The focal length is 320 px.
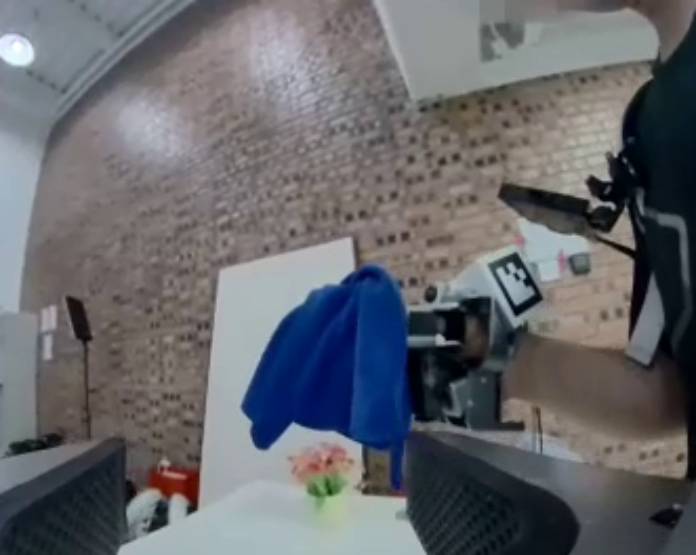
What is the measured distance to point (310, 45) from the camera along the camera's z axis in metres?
2.150

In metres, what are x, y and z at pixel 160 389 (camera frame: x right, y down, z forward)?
(-1.307, 0.823, 1.944)

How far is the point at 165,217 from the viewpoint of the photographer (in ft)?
7.357

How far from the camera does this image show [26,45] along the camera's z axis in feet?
7.142

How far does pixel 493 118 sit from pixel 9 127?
618.8 centimetres

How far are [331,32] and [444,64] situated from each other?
3.684 ft

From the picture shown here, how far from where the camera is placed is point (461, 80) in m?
1.655

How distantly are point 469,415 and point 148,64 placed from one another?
445.2cm

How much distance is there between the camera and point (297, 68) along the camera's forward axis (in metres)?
2.139

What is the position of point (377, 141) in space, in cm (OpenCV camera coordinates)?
(19.1, -79.0, 182.9)

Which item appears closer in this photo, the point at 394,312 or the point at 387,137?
the point at 394,312

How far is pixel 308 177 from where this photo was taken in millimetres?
1920

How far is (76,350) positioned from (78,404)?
1.790 ft

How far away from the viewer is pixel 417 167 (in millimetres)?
1732

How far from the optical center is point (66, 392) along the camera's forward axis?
229.9 centimetres

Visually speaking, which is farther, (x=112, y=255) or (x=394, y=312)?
(x=112, y=255)

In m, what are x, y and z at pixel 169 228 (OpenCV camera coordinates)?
(-1.372, -0.400, 2.209)

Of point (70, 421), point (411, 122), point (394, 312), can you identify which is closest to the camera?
point (394, 312)

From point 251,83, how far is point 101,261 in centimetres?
212.1

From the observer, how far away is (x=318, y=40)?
7.014 ft

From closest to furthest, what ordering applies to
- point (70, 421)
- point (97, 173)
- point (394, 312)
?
point (394, 312) → point (70, 421) → point (97, 173)

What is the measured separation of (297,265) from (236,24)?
263.6 centimetres
